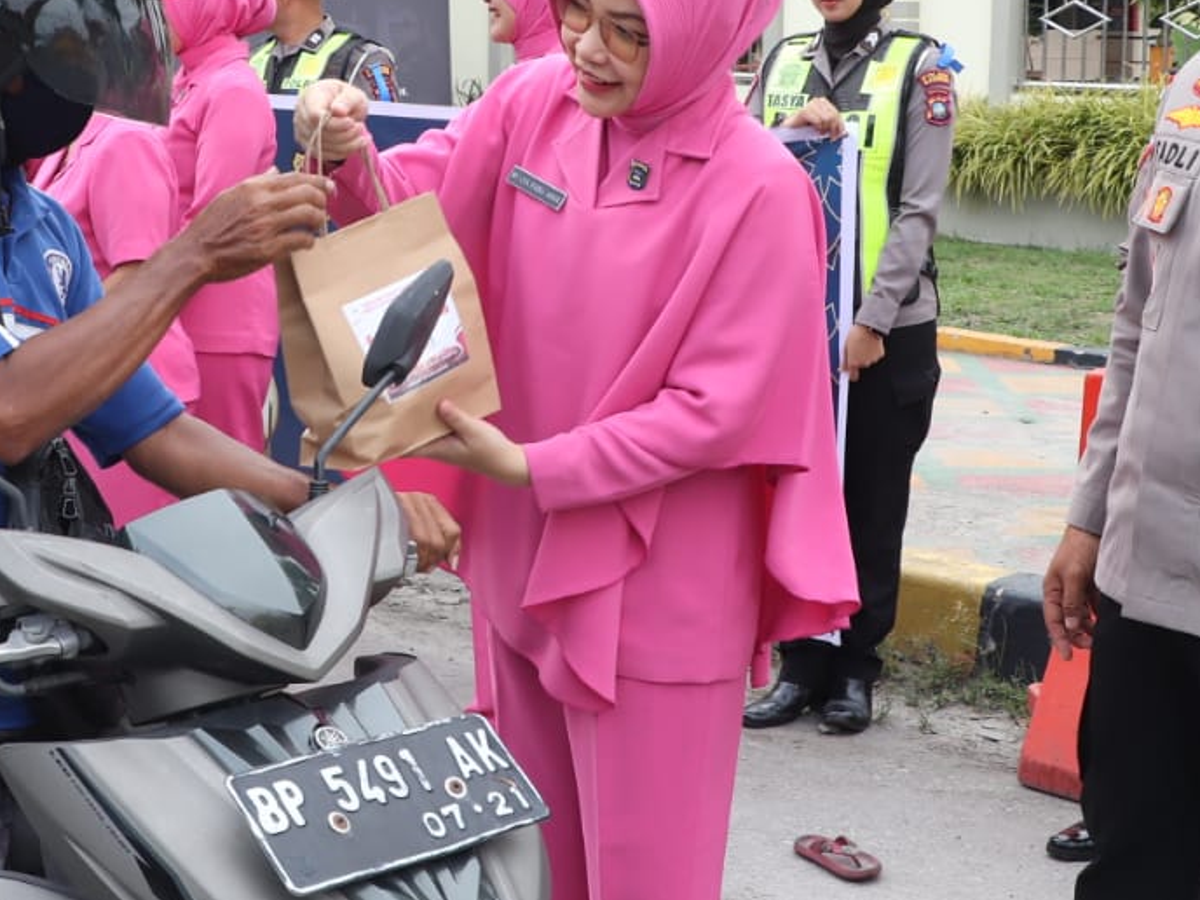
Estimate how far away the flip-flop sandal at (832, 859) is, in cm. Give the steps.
Opposite edges: (800, 835), (879, 879)
Actual size: about 19.0 cm
Size in the image = sqrt((879 - 800)^2 + (879 - 835)^2) = 90 px
Focal length: about 2190 px
Depth = focal length * actual size / size in the image = 2190 * 19.0 / 90 = 462.3 cm
